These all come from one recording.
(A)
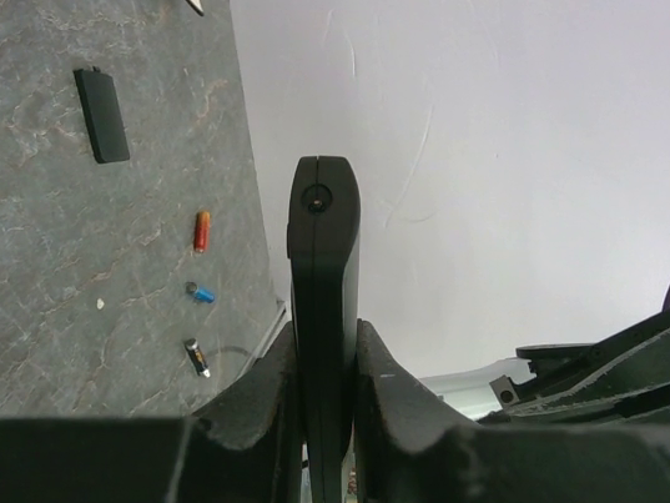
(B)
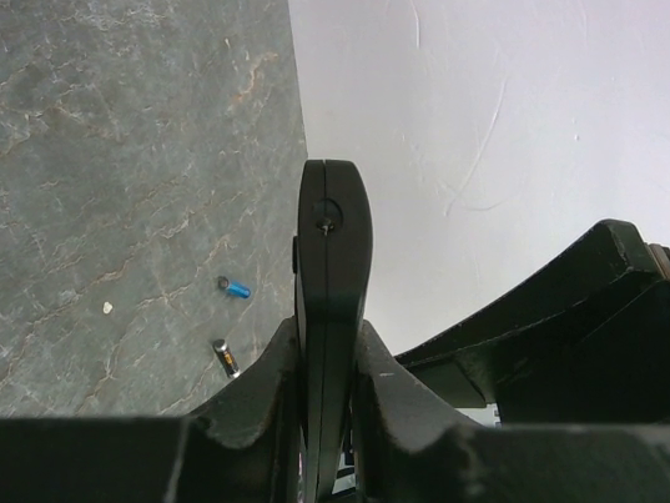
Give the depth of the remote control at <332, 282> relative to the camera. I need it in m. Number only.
0.086

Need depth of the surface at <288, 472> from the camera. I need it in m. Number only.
0.088

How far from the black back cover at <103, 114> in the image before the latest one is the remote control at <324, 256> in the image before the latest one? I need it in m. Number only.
0.291

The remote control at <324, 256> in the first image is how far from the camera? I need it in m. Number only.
0.085

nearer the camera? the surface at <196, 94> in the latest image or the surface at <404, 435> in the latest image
surface at <404, 435> in the latest image

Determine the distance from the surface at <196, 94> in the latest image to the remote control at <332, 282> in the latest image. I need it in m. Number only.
0.340

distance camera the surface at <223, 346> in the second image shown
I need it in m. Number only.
0.379

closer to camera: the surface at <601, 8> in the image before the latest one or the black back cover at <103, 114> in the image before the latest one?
black back cover at <103, 114> in the image before the latest one

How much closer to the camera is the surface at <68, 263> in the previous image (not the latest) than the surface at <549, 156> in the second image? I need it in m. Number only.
0.402

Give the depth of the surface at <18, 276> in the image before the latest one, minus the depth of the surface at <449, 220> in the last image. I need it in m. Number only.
-0.485

